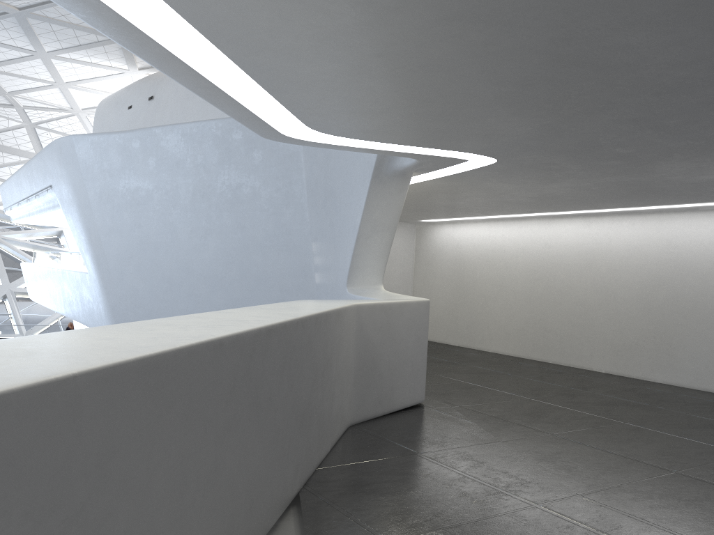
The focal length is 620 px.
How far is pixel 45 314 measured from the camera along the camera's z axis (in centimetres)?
4191

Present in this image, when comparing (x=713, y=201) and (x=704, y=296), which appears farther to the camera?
(x=704, y=296)

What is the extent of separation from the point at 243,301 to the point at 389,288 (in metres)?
6.49

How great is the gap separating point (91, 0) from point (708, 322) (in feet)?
43.1

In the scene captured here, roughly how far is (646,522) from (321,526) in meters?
2.93

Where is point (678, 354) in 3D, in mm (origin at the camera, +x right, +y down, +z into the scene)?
(6995, 1891, 13472)

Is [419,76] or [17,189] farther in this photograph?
[17,189]

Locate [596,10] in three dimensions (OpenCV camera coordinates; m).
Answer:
(1.53, -1.64, 3.94)

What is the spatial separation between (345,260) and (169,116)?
19.1 meters

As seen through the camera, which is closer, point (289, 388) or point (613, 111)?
point (289, 388)

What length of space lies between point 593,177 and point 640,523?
6.11 m

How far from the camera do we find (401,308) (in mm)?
9431

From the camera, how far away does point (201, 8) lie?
13.1 feet

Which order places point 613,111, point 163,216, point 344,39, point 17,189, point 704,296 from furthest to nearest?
point 17,189 → point 163,216 → point 704,296 → point 613,111 → point 344,39

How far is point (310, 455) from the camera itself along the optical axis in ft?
20.4

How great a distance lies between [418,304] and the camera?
9.83m

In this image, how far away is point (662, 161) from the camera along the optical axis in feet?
28.2

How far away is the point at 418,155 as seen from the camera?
894cm

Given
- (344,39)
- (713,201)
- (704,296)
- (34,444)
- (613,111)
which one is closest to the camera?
(34,444)

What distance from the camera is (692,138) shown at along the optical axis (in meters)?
7.26

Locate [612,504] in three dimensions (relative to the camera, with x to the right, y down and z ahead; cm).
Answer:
(246, 228, 595)

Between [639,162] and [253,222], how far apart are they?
9.02 metres

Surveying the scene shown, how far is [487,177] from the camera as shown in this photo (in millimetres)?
10737
